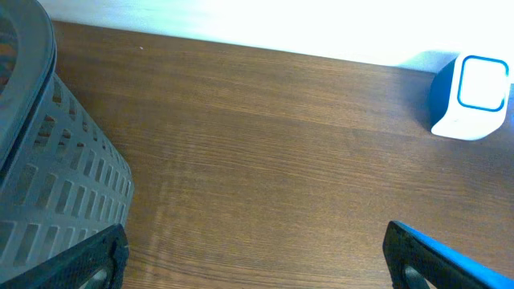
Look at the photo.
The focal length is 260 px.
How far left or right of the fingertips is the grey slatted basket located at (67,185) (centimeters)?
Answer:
I'd say 16.4 centimeters to the left.
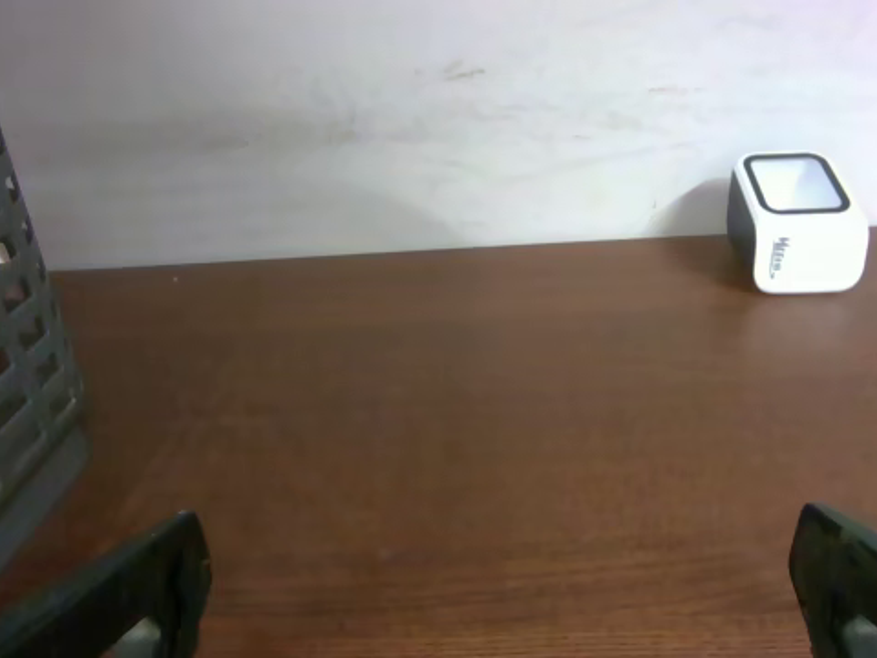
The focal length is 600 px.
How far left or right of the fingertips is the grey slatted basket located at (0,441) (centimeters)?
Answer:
I'd say 25.1 centimeters to the left.
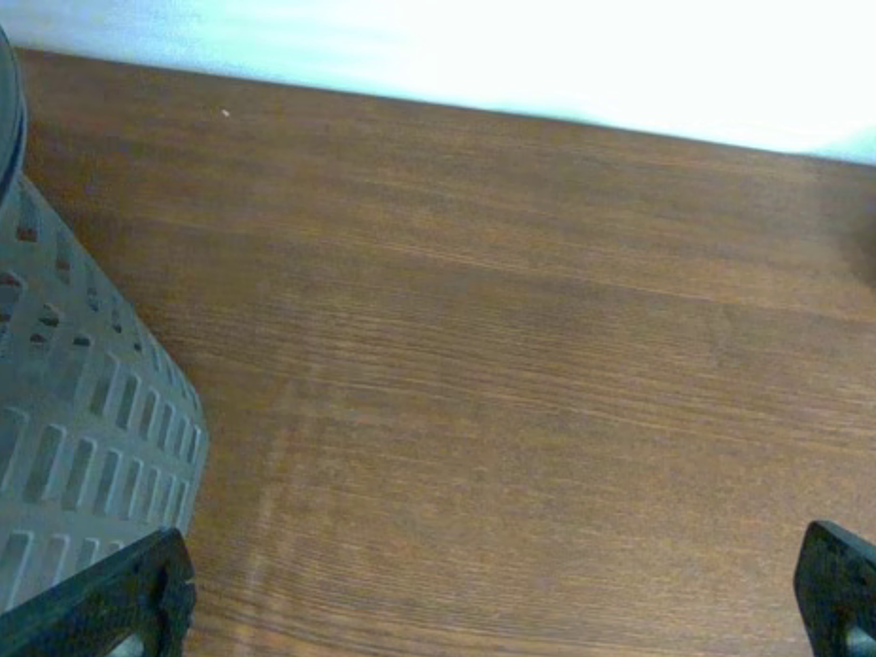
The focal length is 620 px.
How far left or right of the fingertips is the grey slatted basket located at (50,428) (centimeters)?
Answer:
I'd say 16.3 centimeters to the left.
